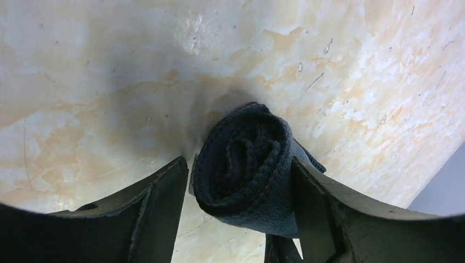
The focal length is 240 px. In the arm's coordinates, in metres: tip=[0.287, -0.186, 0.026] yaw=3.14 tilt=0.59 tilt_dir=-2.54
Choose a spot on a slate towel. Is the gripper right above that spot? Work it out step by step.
Slate towel: at (241, 172)
Going straight down, the gripper lands at: (236, 162)
Error right in the picture ≈ -0.003 m
Error up in the picture ≈ 0.003 m
Picture right, in the arm's axes = (cos(yaw), sin(yaw)) = (cos(3.14), sin(3.14)) = (-1.000, 0.002)
Picture up, in the arm's axes = (-sin(yaw), cos(yaw)) = (-0.002, -1.000)
Move = error right * picture right + error up * picture up = -0.003 * (-1.000, 0.002) + 0.003 * (-0.002, -1.000) = (0.003, -0.003) m
Target = tip + move = (0.287, -0.186) + (0.003, -0.003) = (0.290, -0.189) m
Length of the move = sqrt(0.003^2 + (-0.003)^2) = 0.004 m
Lined up (within 0.02 m)? 0.004 < 0.02, so yes
